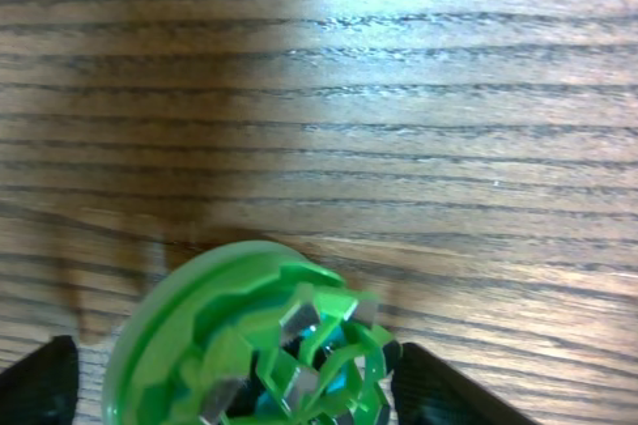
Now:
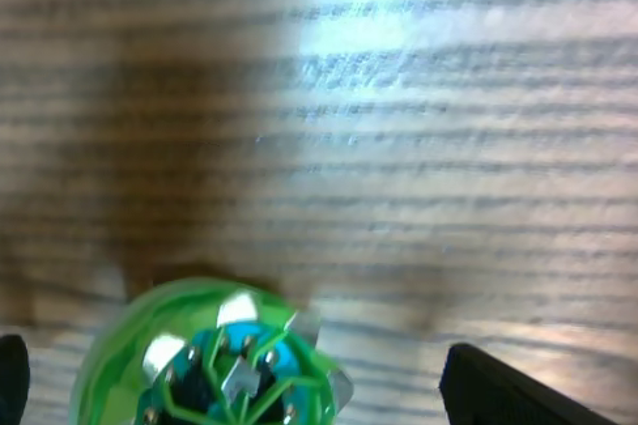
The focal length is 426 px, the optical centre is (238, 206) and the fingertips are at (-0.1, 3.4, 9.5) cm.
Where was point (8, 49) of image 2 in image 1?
out of view
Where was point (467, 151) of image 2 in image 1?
[531, 68]
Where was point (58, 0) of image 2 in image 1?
out of view
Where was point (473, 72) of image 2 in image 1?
out of view
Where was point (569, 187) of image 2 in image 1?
out of view
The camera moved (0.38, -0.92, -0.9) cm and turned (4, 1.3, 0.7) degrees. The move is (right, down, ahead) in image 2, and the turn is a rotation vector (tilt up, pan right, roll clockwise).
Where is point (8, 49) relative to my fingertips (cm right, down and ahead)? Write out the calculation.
Same point in image 1: out of view, so can't triangulate
Estimated depth: about 8.5 cm
Right of the camera = (x - centre x) * depth / focal length = (8 - 238) * 8.5 / 426 = -4.6 cm
Down from the camera = (y - centre y) * depth / focal length = (49 - 206) * 8.5 / 426 = -3.1 cm
Offset = (right, down, depth) - fingertips = (-4.6, -3.1, 8.5) - (-0.1, 3.4, 9.5) = (-4.5, -6.5, -1.0) cm
Would closing now pinch that exact spot? no
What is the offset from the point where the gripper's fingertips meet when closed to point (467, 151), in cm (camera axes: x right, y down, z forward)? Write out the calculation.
Same point in image 1: (531, 68)
Lens distortion: small
Without the rotation = (531, 68) rotated by (-4, -1.3, -0.7) degrees = (510, 99)
Parallax in y = 99 - 151 = -52 px
Pixels from centre = 99 - 206 = -107 px
Depth = (focal length * move down - pixels from centre * move ahead) / parallax = (426 * (-0.92) - (-107) * (-0.9)) / (-52) = (-391.92 - 96.3) / (-52) = -488.22 / (-52) = 9.4 cm
Right of the camera = (x - centre x) * depth / focal length = (467 - 238) * 9.4 / 426 = 5.1 cm
Down from the camera = (y - centre y) * depth / focal length = (151 - 206) * 9.4 / 426 = -1.2 cm
Offset = (right, down, depth) - fingertips = (5.1, -1.2, 9.4) - (-0.1, 3.4, 9.5) = (5.2, -4.6, -0.1) cm
Would closing now pinch that exact spot? no
